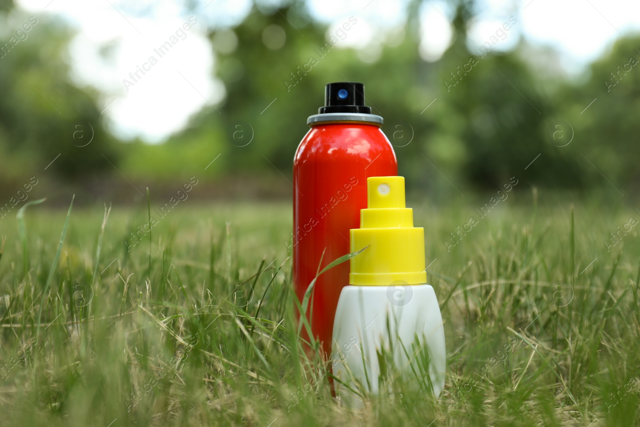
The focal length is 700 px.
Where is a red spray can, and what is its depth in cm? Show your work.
Pixel: (333, 194)
Opposite edges: (325, 353), (352, 84)
Span in pixels = √((352 - 325)² + (353 - 84)²) = 270 px
True span ≈ 12.8 cm
Distance from the camera = focal length × true span / span in pixels = 700 × 12.8 / 270 = 33.2 cm
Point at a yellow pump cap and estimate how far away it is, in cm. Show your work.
Pixel: (387, 238)
Opposite edges: (385, 177), (389, 284)
Span in pixels = √((389 - 385)² + (284 - 177)²) = 107 px
True span ≈ 4.8 cm
Distance from the camera = focal length × true span / span in pixels = 700 × 4.8 / 107 = 31.4 cm
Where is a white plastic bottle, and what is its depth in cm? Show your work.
Pixel: (389, 303)
Opposite edges: (377, 391), (389, 177)
Span in pixels = √((389 - 377)² + (391 - 177)²) = 214 px
True span ≈ 9.4 cm
Distance from the camera = focal length × true span / span in pixels = 700 × 9.4 / 214 = 30.7 cm
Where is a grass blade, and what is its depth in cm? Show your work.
Pixel: (54, 263)
Opposite edges: (37, 333), (73, 195)
Span in pixels = √((73 - 37)² + (333 - 195)²) = 143 px
True span ≈ 6.4 cm
Distance from the camera = focal length × true span / span in pixels = 700 × 6.4 / 143 = 31.3 cm
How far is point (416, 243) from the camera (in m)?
0.316
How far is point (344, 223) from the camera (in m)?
0.332
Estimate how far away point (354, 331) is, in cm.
30.2
